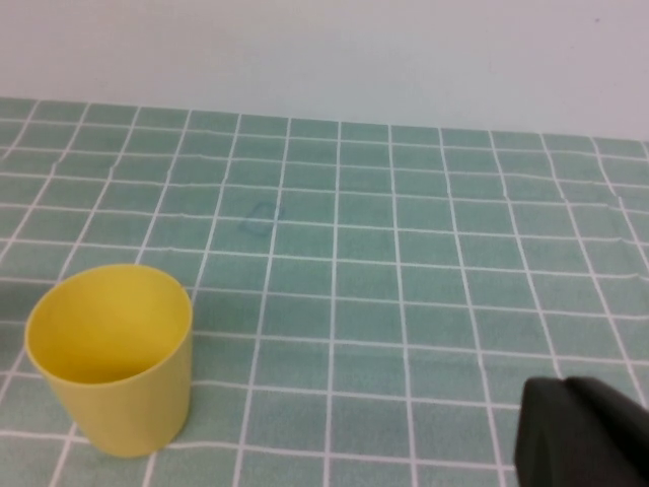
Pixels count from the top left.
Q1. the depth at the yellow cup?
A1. approx. 0.354 meters

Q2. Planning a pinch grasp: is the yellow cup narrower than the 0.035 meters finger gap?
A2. no

